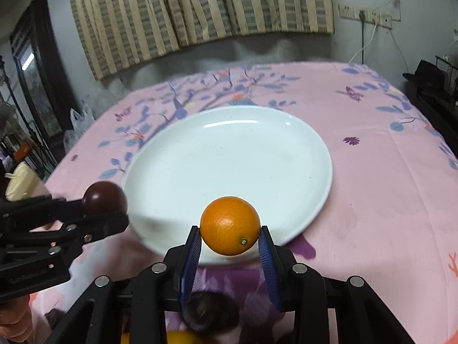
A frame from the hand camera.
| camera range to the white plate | 25.5 cm |
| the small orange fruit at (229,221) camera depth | 10.5 cm |
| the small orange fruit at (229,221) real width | 3.7 cm |
